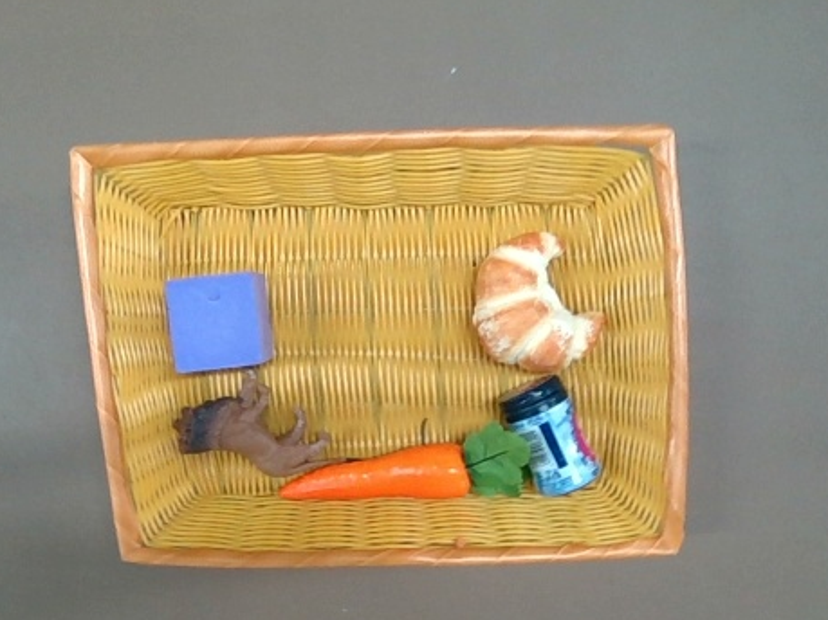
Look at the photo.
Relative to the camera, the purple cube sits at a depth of 0.47 meters.
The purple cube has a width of 0.07 meters.
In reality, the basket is 0.39 meters wide.
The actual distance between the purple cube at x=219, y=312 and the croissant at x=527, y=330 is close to 0.21 meters.
